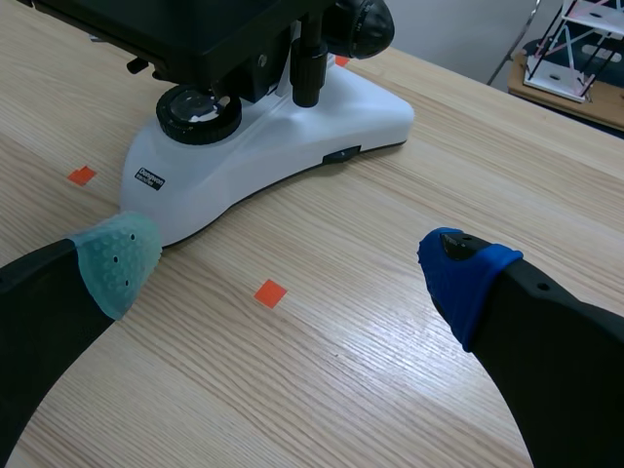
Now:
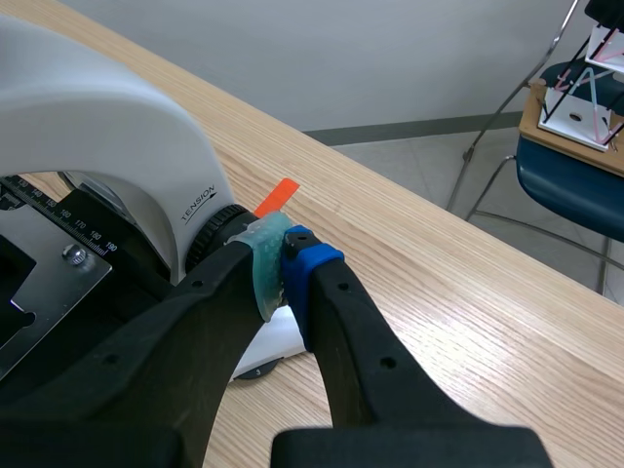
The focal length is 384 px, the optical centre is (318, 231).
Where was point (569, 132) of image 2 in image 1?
[551, 87]
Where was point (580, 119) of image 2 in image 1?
[559, 79]
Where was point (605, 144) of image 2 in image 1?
[582, 96]
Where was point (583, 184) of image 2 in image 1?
hidden
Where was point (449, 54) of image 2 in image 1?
[440, 35]
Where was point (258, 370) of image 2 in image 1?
[343, 153]
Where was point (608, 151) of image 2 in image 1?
[585, 102]
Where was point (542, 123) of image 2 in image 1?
[527, 80]
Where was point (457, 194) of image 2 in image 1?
hidden
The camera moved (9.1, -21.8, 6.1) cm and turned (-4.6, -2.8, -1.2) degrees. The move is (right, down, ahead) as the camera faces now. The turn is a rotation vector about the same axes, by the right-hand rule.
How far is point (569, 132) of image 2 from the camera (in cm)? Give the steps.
In image 1: (551, 87)
Lens distortion: small
Corrected for the turn = (551, 87) rotated by (4.6, 2.8, 1.2) degrees = (590, 51)
Parallax in y = 51 - 132 = -81 px
Pixels from centre = 51 - 231 = -180 px
Depth = (focal length * move down - pixels from centre * move ahead) / parallax = (384 * (-21.8) - (-180) * 6.1) / (-81) = (-8371.2 - (-1098)) / (-81) = -7273.2 / (-81) = 89.8 cm
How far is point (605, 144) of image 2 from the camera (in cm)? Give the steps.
In image 1: (582, 96)
Lens distortion: too large to triangulate
Depth by eye ~ 87.1 cm
